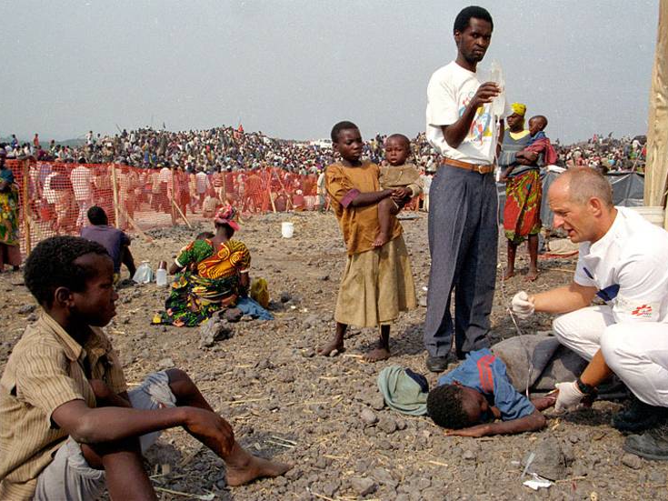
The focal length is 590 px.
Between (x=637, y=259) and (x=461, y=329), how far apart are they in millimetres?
1699

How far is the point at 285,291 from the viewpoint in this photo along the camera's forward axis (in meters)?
6.83

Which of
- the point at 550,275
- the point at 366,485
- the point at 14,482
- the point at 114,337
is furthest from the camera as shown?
the point at 550,275

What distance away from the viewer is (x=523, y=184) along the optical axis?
662 centimetres

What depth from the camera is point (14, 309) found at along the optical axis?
6420mm

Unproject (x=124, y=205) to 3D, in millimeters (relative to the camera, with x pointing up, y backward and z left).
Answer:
(986, -12802, 4548)

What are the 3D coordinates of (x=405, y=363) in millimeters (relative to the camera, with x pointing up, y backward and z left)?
(-815, -4233, -520)

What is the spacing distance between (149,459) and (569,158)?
22.6m

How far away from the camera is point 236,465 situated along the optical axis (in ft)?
8.64

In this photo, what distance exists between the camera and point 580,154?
24908mm

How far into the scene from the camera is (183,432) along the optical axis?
10.6 ft

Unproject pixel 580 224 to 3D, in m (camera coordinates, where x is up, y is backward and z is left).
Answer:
(0.13, -2.81, -1.19)

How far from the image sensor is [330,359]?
437cm

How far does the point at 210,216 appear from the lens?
7.39 metres

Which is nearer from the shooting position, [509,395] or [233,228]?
[509,395]

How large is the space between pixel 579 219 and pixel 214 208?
207 inches

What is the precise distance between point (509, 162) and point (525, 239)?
0.92 metres

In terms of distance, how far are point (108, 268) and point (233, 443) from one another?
2.74 feet

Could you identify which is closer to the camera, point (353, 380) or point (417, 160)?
point (353, 380)

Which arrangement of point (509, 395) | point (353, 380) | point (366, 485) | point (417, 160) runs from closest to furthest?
point (366, 485) → point (509, 395) → point (353, 380) → point (417, 160)

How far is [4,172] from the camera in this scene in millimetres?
8152

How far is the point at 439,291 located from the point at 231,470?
1864 millimetres

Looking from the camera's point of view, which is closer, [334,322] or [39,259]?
[39,259]
